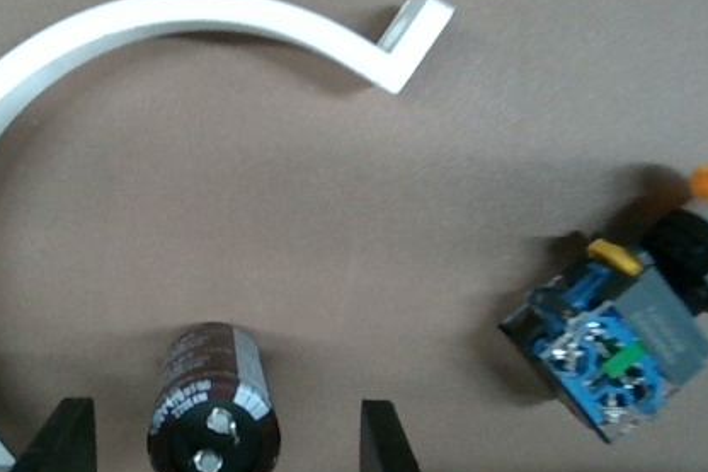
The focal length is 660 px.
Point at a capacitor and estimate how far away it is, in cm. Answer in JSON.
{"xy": [215, 435], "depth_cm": 14.2}
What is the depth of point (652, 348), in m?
0.173
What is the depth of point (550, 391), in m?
0.203
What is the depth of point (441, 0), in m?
0.187
